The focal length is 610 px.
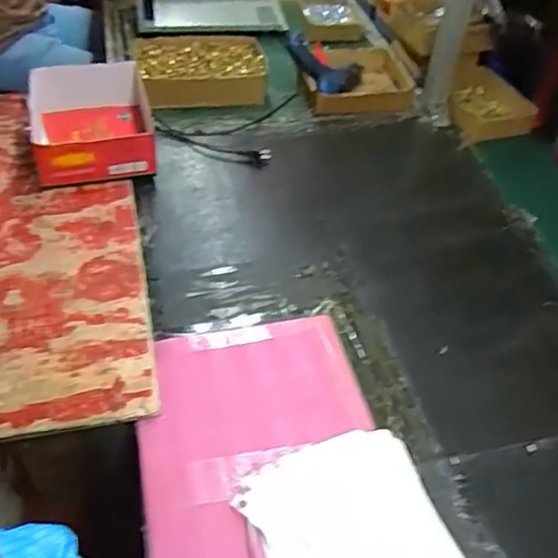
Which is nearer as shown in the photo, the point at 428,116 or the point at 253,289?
the point at 253,289

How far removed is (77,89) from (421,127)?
724 millimetres

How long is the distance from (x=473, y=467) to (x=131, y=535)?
0.516 m

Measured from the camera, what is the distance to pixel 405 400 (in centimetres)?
81.4

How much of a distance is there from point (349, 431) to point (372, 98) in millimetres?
823

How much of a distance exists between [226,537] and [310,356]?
265 millimetres

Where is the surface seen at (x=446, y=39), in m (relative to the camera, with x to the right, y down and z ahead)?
(0.356, -0.509, 1.301)

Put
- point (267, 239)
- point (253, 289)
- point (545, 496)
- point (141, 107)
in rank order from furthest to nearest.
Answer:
1. point (141, 107)
2. point (267, 239)
3. point (253, 289)
4. point (545, 496)

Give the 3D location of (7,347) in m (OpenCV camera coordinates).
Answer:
(-0.368, 0.093, 0.828)

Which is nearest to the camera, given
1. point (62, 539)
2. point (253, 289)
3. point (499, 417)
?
point (62, 539)

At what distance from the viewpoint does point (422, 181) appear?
3.884 ft

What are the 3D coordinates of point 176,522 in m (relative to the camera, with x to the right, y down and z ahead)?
(-0.114, 0.270, 0.677)

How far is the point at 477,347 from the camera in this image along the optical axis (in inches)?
34.99

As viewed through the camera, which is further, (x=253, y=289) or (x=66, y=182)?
(x=66, y=182)

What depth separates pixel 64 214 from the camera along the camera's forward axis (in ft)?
3.408

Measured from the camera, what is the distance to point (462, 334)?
90.4cm

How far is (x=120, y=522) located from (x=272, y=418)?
1.126 feet

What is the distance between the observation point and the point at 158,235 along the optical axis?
101.9 centimetres

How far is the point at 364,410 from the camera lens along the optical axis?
2.611 ft

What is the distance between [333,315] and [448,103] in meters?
0.702

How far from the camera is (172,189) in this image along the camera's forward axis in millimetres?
1122

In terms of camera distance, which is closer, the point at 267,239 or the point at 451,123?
the point at 267,239

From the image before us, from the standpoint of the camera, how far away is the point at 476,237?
3.599 ft
